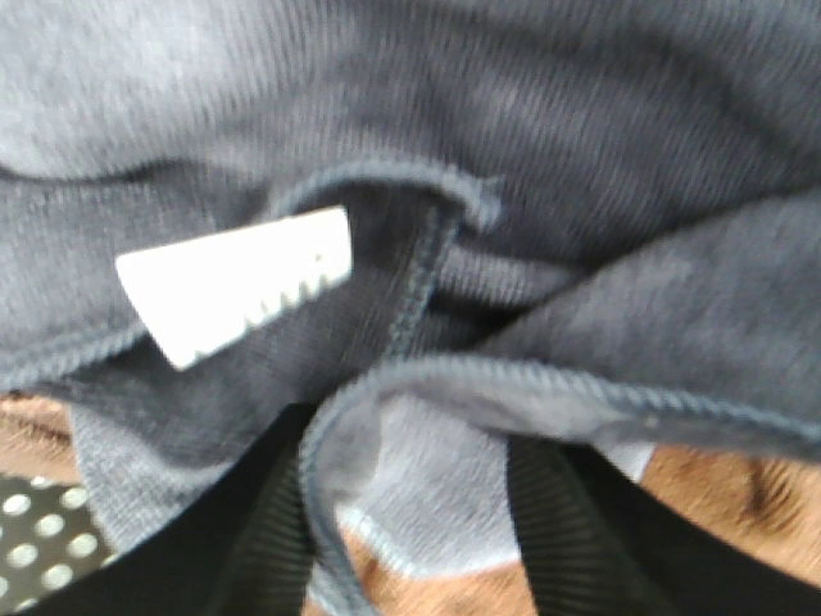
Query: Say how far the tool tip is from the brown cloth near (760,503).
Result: 71 millimeters from the fingertips.
